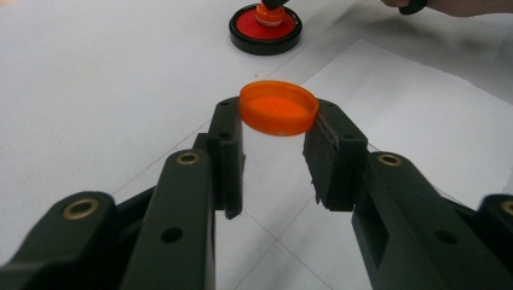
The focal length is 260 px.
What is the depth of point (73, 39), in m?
0.255
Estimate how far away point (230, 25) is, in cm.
24.5
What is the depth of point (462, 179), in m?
0.167
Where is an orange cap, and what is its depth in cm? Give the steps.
Position in the image: (280, 108)
Opposite edges: (240, 108), (318, 108)
Span in pixels = 318 - 240 = 78 px
Physical span ≈ 3.2 cm
Distance = focal length · physical span / span in pixels = 260 · 3.2 / 78 = 10.7 cm
